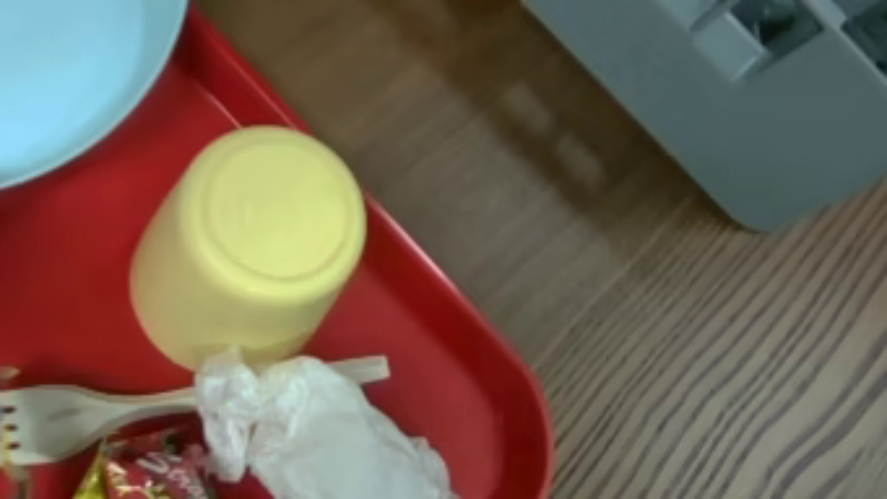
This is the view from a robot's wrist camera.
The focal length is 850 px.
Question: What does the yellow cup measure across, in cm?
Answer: approx. 5.7 cm

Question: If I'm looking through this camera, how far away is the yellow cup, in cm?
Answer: approx. 24.2 cm

